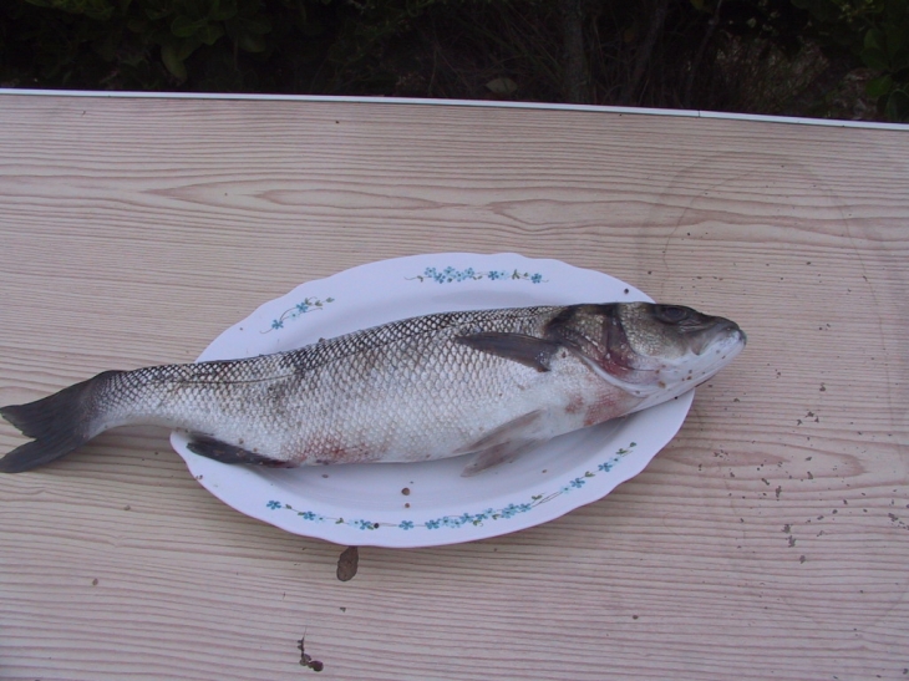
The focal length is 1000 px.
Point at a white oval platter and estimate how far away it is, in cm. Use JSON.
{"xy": [436, 481], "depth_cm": 66.4}
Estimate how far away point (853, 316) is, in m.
0.743
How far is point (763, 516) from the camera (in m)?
0.641
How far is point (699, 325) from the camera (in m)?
0.658
